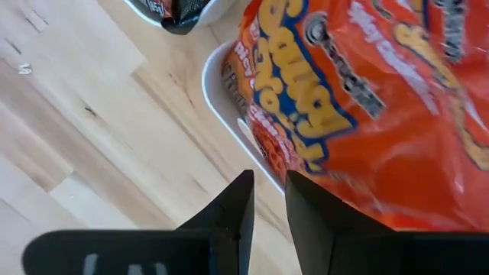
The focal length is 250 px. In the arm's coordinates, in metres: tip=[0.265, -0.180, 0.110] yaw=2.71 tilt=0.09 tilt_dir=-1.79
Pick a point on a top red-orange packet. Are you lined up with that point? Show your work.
Top red-orange packet: at (298, 145)
Going straight down, the gripper lands at: (263, 122)
Offset right in the picture ~ 0.010 m
Offset up in the picture ~ 0.016 m, after correcting for the viewing angle (in raw pixels, the point is below the landing spot)
Picture right, in the arm's axes = (cos(yaw), sin(yaw)) = (cos(2.71), sin(2.71)) = (-0.908, 0.418)
Picture up, in the arm's axes = (-sin(yaw), cos(yaw)) = (-0.418, -0.908)
Move = offset right * picture right + offset up * picture up = 0.010 * (-0.908, 0.418) + 0.016 * (-0.418, -0.908) = (-0.016, -0.010) m
New position = tip + move = (0.265, -0.180) + (-0.016, -0.010) = (0.249, -0.190) m
Length of the move = sqrt((-0.016)**2 + (-0.010)**2) = 0.019 m
Lined up (within 0.02 m)? 0.019 < 0.02, so yes
